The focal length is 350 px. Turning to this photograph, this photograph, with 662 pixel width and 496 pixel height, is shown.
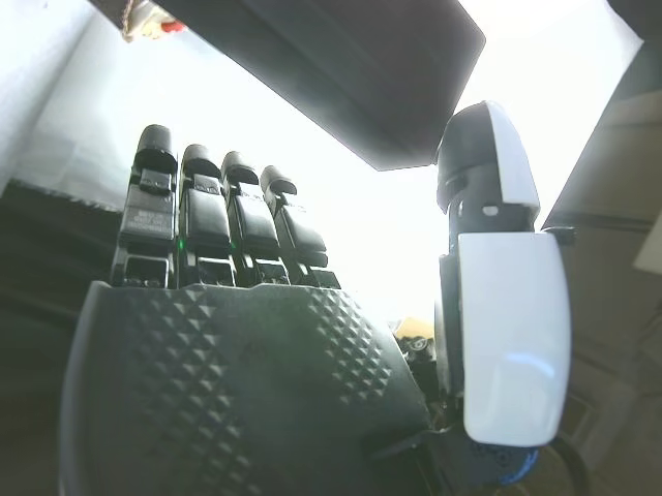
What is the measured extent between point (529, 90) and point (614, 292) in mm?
1438

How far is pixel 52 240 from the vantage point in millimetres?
674

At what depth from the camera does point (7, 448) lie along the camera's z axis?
44.9cm

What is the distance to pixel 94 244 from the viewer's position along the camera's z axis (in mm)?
749

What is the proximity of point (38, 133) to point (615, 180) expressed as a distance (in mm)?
2106

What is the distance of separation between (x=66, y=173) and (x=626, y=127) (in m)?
2.214

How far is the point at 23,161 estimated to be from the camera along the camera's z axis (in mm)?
377

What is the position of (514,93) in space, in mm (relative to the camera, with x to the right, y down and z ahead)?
(289, -300, 567)

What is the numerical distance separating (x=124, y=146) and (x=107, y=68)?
0.086 m

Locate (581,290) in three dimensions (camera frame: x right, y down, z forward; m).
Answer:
(1.178, 0.090, 1.667)

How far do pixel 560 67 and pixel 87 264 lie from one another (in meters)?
0.988

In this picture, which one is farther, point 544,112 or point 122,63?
point 544,112

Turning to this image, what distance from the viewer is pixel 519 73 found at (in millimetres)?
551

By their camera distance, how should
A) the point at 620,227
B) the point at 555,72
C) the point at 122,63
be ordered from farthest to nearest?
1. the point at 620,227
2. the point at 555,72
3. the point at 122,63

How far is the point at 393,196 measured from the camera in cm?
54.2

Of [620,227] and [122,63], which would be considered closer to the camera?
[122,63]

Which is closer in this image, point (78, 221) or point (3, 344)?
point (3, 344)

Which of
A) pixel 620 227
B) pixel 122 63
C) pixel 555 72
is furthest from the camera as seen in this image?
pixel 620 227

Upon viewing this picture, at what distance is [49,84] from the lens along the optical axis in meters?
0.351

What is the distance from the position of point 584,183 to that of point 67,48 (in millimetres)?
2062

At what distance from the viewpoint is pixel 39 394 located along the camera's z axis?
0.517 meters

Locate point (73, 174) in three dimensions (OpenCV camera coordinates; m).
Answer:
(-0.320, -0.118, 0.402)

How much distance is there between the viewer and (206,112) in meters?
0.418
